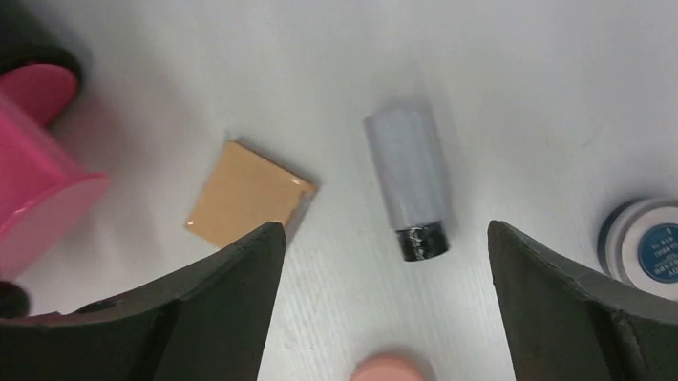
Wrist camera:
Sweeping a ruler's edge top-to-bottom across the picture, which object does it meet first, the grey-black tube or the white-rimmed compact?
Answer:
The grey-black tube.
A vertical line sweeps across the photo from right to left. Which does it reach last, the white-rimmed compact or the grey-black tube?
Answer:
The grey-black tube.
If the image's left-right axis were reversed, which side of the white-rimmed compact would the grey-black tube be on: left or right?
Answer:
Right.
